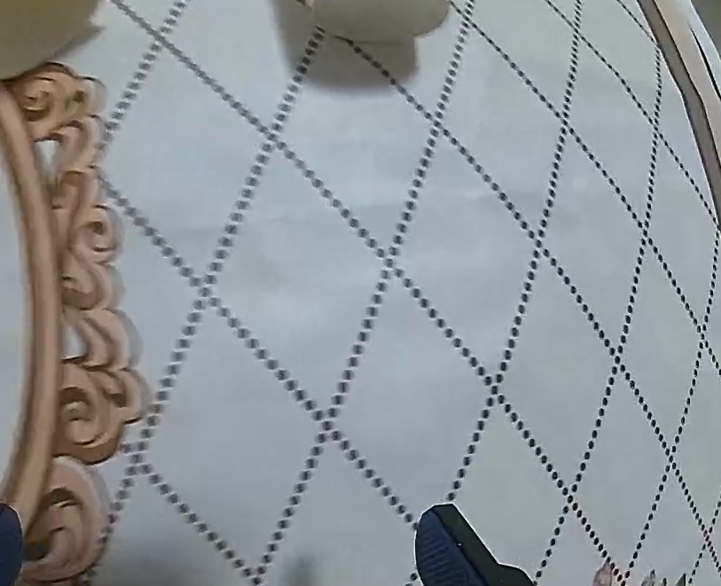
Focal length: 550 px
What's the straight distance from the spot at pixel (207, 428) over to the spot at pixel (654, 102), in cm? 28
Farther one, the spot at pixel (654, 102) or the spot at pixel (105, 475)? spot at pixel (654, 102)
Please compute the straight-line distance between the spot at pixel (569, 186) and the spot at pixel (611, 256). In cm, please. 4
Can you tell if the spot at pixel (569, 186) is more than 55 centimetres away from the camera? no
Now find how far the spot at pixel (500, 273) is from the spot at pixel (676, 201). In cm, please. 12
